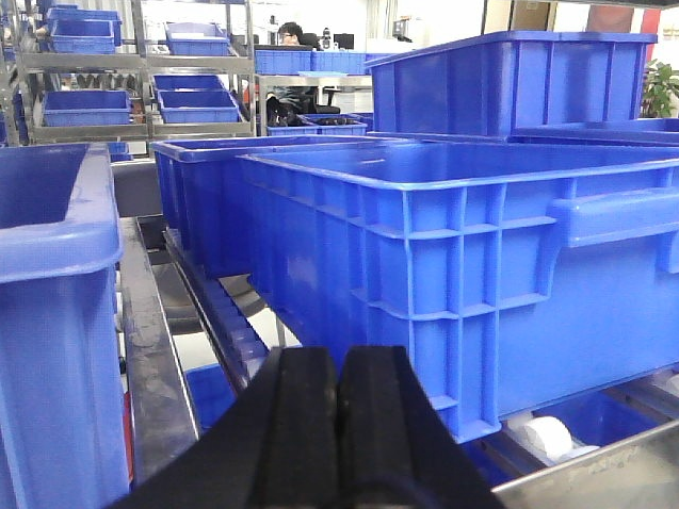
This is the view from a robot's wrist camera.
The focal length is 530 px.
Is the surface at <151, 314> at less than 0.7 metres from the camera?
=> Yep.
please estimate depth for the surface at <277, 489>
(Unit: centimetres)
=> 7.3 centimetres.
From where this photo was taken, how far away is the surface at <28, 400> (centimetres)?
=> 19.4 centimetres.
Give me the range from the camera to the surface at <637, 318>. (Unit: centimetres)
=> 37.6 centimetres.
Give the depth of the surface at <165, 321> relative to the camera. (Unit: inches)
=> 18.4 inches.
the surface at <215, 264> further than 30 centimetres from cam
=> Yep.
